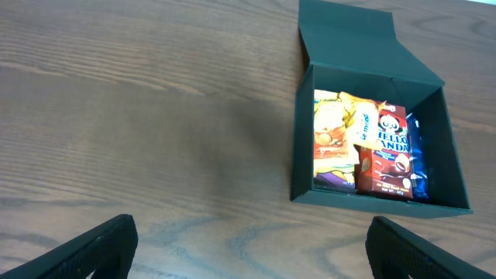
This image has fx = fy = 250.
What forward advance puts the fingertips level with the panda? 26.9 centimetres
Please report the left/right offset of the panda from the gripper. 20.1 centimetres right
